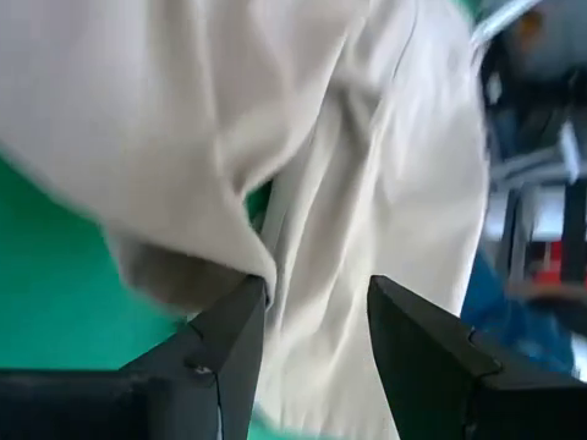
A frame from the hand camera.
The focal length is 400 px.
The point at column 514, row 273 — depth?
About 2607 mm.

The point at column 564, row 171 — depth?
About 1922 mm.

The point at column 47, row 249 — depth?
About 152 mm.

